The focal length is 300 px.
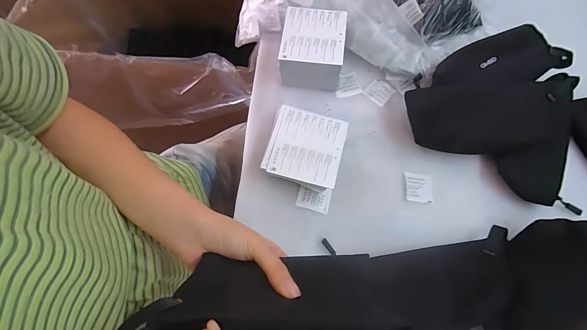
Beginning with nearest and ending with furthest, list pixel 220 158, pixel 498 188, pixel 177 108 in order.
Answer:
pixel 498 188 → pixel 220 158 → pixel 177 108

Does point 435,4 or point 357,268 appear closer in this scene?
point 357,268

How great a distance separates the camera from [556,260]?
36.3cm

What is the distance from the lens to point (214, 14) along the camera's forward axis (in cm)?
115.4

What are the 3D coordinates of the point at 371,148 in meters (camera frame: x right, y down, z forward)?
(0.115, -0.024, 0.446)

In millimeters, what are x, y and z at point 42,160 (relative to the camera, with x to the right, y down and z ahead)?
(-183, -3, 221)

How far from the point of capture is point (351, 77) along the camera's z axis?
1.582 ft

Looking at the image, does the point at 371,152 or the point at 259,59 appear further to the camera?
the point at 259,59

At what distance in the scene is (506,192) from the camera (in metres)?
0.417

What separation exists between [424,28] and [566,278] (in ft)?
1.206

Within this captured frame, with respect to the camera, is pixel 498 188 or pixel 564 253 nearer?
pixel 564 253

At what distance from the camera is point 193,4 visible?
112.8 centimetres

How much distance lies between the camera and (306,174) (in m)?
0.393

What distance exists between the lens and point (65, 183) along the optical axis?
24.0 cm

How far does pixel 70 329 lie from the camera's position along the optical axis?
0.233 metres

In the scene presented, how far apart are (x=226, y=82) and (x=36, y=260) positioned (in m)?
0.558

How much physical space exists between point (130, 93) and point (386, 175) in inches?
26.23

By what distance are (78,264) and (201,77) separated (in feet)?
1.816

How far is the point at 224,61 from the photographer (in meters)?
0.687

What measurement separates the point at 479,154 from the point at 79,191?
0.470m

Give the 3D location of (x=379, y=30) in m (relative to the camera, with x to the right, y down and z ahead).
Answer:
(0.130, -0.204, 0.460)

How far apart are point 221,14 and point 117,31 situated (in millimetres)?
365

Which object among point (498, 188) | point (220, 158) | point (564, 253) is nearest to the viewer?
point (564, 253)
